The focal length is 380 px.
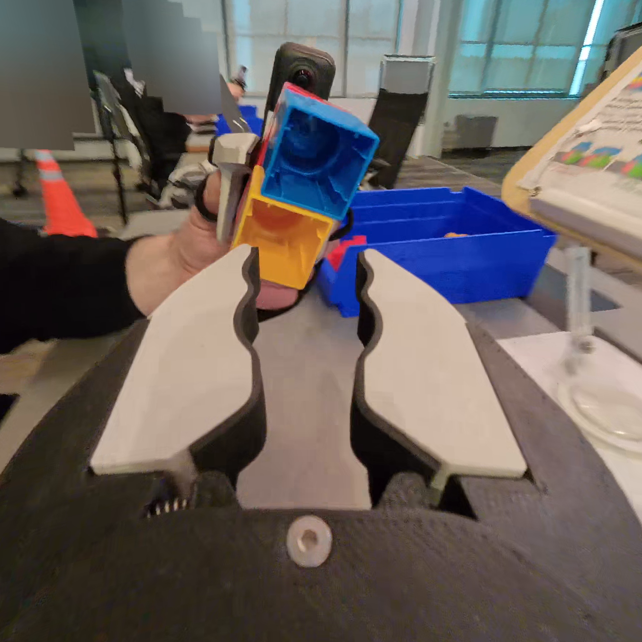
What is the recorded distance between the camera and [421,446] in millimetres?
70

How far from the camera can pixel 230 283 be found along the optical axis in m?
0.11

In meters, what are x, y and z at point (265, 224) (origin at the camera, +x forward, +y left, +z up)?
(0.151, 0.023, 0.040)

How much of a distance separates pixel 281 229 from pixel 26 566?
0.12 meters

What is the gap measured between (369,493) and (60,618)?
26.3 centimetres

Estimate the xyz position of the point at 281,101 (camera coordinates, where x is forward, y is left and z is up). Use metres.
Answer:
(0.130, 0.015, 0.081)

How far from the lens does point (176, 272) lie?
310 mm

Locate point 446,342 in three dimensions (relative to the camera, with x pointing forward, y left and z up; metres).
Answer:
(0.090, -0.028, -0.004)

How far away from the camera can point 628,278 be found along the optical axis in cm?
227.6

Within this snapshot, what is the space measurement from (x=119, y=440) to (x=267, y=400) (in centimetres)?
29.5

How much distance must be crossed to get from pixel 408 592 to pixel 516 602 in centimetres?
1.3

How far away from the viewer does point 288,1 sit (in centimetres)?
405.8

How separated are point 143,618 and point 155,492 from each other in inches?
0.69

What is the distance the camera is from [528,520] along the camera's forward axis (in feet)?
0.20

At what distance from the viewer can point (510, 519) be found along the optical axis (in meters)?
0.06

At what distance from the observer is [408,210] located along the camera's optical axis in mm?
623

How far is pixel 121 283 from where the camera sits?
0.34 meters
